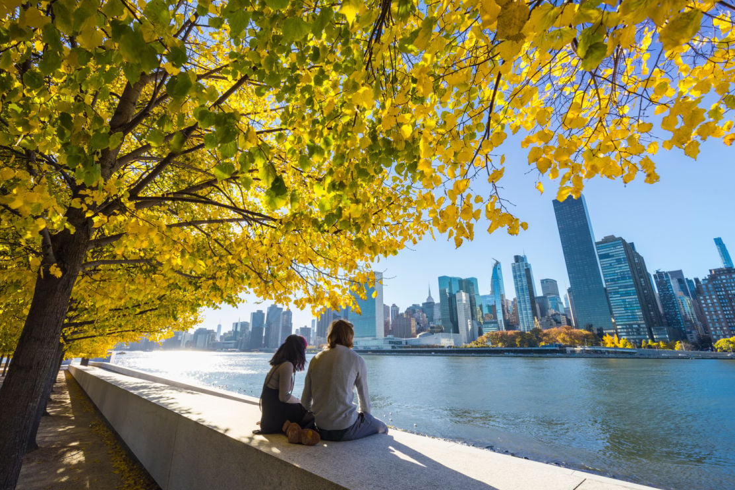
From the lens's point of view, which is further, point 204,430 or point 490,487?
point 204,430

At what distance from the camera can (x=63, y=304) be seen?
11.9ft

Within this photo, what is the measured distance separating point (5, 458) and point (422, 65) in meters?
5.35

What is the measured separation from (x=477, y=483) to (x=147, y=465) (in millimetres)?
5159

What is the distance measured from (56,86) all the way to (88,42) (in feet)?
7.97

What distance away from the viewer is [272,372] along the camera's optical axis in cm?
386

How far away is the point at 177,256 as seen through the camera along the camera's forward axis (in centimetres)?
401

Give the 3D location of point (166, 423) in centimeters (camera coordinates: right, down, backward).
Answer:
(-288, 255, -462)

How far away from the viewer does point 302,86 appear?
2.91m

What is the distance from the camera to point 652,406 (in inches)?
801

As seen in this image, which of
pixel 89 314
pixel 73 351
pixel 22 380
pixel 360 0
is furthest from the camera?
pixel 73 351

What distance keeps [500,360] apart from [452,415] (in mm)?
65315

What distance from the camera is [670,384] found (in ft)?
103

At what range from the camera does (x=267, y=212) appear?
5.63 meters

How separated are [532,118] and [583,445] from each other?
44.4 feet

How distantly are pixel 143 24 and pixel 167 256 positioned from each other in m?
2.71

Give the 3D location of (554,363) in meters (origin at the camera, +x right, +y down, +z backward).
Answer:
(34.24, 21.95, -61.89)

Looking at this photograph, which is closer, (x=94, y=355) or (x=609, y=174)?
(x=609, y=174)

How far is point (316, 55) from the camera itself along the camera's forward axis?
7.93 ft

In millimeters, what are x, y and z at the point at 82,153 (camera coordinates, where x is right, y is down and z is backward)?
(-1908, -606, -2190)

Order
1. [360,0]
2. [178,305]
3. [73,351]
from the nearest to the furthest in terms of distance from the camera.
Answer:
1. [360,0]
2. [178,305]
3. [73,351]

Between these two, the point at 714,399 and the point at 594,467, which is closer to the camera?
the point at 594,467

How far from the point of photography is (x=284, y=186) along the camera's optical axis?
2154mm
